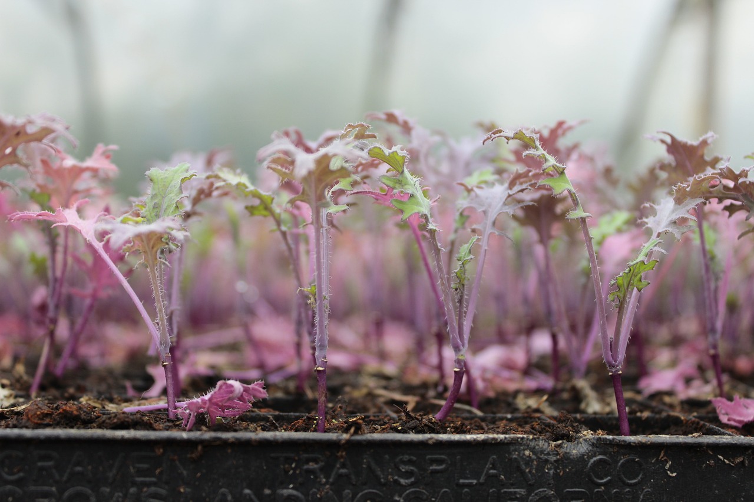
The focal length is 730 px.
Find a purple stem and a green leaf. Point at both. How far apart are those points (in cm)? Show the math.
Purple stem: pixel (710, 302), depth ≈ 18.4 cm
Green leaf: pixel (404, 185), depth ≈ 15.1 cm
Difference across the image ≈ 8.3 cm
Depth difference = 18.4 − 15.1 = 3.3 cm
Distance = √(difference across the image² + depth difference²) = √(8.3² + 3.3²) = 8.9 cm
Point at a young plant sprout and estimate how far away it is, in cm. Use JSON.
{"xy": [322, 207], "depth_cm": 14.9}
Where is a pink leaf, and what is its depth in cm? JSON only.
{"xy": [221, 402], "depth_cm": 14.7}
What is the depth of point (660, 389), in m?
0.212
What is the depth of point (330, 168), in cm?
14.2
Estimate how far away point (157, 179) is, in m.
0.156
